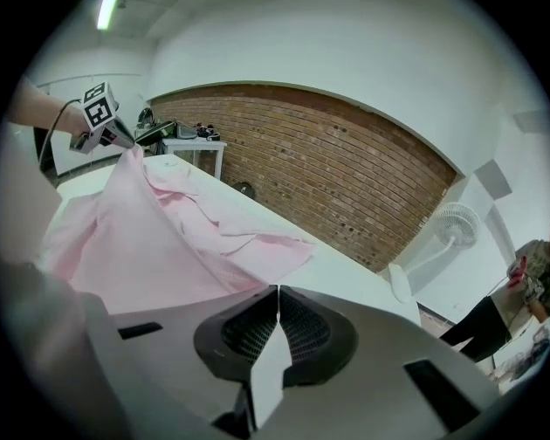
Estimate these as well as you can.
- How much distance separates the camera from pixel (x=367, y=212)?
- 104.5cm
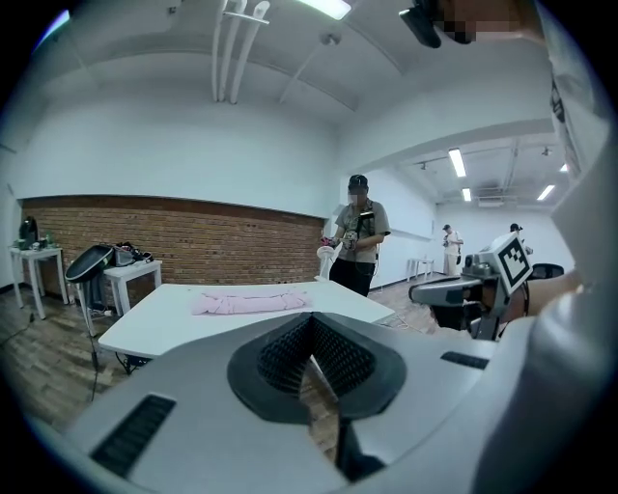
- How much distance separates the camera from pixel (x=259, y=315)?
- 52.7cm
